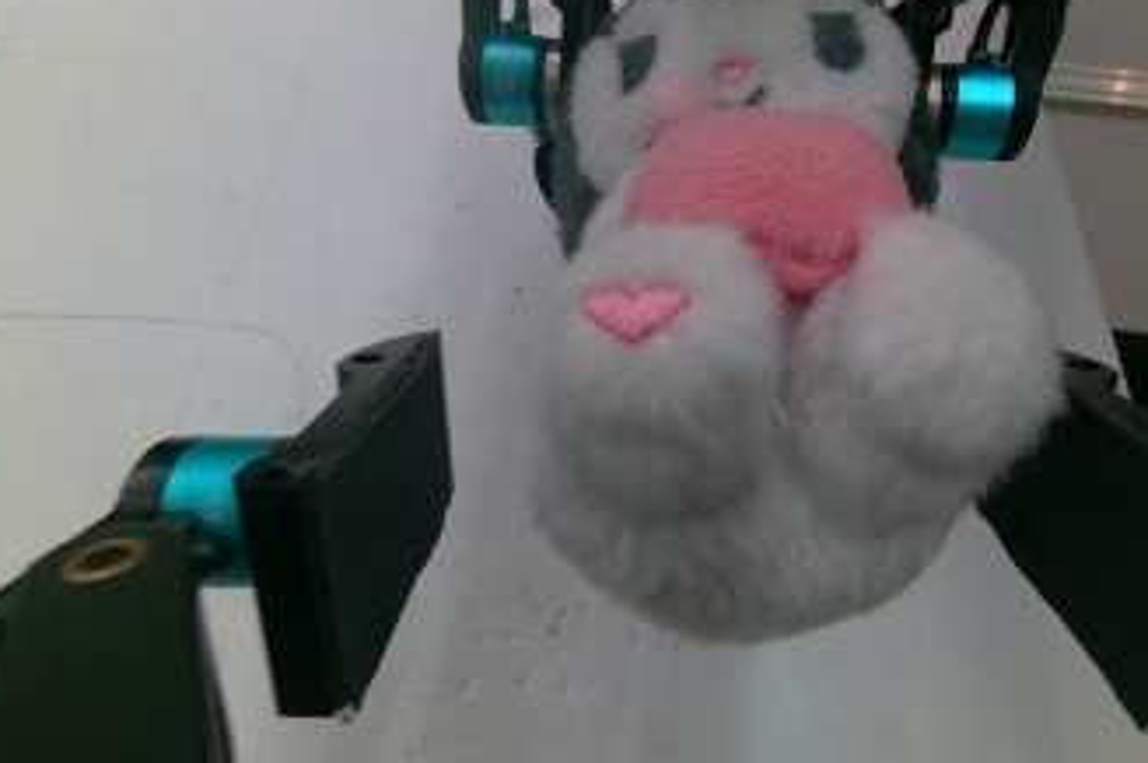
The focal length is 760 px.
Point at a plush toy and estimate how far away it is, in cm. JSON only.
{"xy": [803, 365], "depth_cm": 6.6}
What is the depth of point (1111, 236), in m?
1.103
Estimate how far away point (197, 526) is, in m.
0.072
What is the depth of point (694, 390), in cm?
6.2
